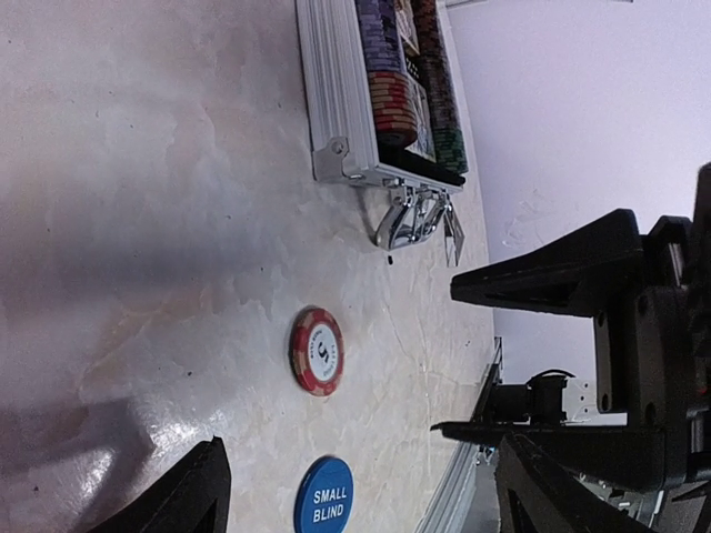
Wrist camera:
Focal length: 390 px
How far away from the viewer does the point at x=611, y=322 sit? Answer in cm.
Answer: 14.2 cm
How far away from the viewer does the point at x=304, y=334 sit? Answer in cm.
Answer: 16.3 cm
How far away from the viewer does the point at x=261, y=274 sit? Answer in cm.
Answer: 14.7 cm
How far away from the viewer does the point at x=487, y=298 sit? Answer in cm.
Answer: 15.2 cm
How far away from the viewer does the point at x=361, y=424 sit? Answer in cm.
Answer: 21.0 cm
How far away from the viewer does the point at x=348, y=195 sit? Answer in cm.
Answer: 21.5 cm
